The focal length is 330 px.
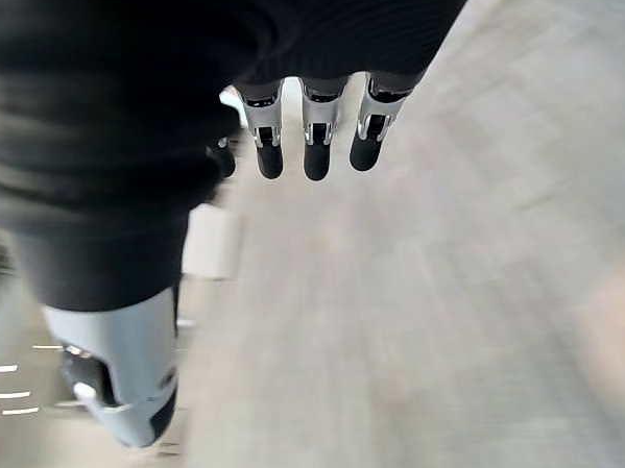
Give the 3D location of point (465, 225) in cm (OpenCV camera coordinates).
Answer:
(40.1, -2.0, 90.5)

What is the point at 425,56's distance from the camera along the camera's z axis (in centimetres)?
9.6

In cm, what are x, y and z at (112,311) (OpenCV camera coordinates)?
(-3.9, 1.5, 6.1)

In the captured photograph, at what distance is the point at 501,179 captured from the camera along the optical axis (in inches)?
34.55

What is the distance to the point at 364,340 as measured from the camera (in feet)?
3.444

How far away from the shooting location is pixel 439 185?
3.409ft

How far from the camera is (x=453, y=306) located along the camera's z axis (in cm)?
84.3

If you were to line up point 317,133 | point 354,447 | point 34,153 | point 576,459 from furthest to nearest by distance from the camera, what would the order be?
1. point 354,447
2. point 576,459
3. point 317,133
4. point 34,153

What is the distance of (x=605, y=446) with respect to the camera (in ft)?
1.767

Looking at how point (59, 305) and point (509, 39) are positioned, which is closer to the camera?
point (59, 305)

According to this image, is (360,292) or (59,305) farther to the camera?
(360,292)

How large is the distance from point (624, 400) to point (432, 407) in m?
0.359

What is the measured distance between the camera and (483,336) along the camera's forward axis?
759mm

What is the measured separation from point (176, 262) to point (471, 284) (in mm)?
872

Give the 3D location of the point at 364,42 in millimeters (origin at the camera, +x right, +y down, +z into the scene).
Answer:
(12, -46, 84)

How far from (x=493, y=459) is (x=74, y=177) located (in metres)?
0.855

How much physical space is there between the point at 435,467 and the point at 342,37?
0.906m

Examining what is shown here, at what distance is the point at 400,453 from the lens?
2.651ft

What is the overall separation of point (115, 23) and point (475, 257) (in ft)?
3.005

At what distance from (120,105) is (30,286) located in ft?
0.135

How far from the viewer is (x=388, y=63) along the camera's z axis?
0.094 meters

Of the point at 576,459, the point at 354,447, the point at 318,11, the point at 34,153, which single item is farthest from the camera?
the point at 354,447

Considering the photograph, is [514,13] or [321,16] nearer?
[321,16]
